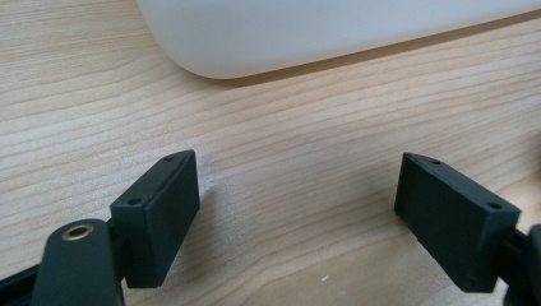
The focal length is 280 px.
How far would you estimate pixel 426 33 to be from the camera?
0.132 meters

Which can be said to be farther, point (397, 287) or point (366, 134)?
point (366, 134)

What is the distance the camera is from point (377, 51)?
144 mm

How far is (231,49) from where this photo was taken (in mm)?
107

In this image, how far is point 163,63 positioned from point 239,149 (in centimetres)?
6.5

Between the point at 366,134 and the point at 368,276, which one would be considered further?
the point at 366,134

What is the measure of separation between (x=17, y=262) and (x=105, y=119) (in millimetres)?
61

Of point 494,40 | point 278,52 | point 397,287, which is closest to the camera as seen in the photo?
point 397,287

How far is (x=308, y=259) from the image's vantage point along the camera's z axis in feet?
0.310

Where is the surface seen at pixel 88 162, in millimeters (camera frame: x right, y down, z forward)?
(-74, 4, 112)

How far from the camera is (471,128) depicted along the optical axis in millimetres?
121

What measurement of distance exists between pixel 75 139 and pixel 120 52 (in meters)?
0.053

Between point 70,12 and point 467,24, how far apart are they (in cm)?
21.5

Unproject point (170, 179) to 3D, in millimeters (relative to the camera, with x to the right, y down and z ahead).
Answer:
(-26, 7, 73)

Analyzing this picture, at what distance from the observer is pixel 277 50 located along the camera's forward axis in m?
0.113

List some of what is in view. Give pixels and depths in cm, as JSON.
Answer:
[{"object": "white bin", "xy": [319, 32], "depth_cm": 11.1}]

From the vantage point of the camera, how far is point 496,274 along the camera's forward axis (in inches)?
2.47

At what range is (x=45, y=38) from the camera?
0.147m
